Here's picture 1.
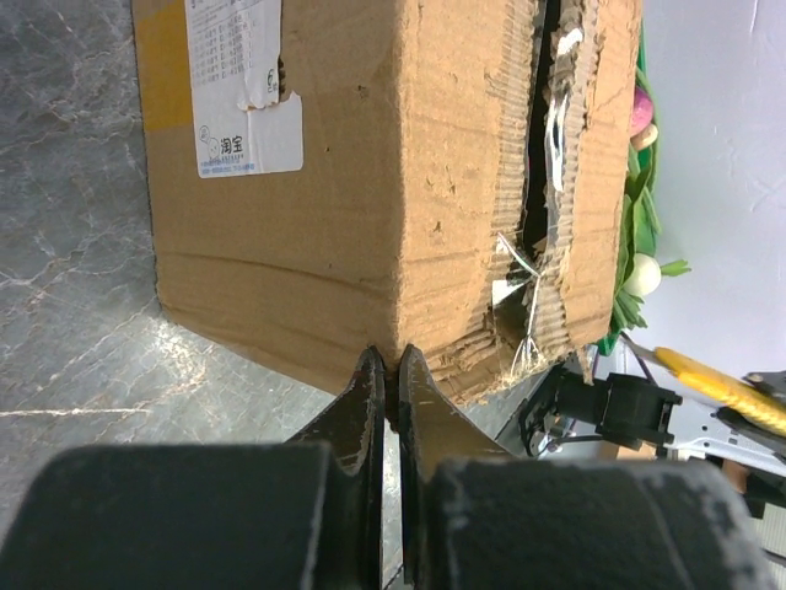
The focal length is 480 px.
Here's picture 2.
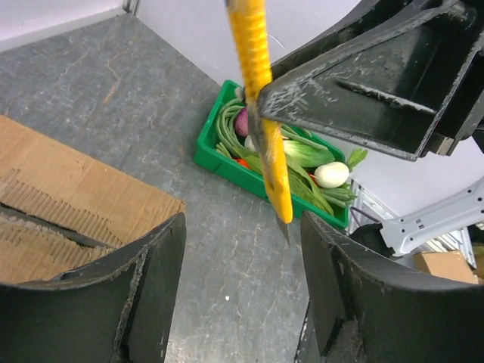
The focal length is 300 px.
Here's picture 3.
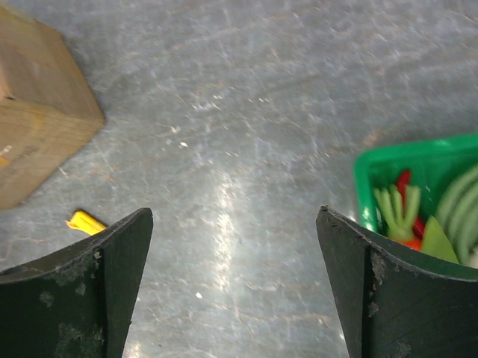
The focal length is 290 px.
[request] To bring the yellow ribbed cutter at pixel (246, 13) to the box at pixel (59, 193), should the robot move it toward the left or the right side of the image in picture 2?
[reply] left
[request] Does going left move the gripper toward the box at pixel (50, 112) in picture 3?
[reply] yes
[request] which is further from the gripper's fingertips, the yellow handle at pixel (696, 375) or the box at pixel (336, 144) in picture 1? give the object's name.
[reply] the yellow handle
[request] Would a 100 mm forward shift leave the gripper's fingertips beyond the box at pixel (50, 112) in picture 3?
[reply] no
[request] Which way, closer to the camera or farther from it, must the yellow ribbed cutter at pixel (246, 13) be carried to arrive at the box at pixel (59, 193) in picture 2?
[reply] farther
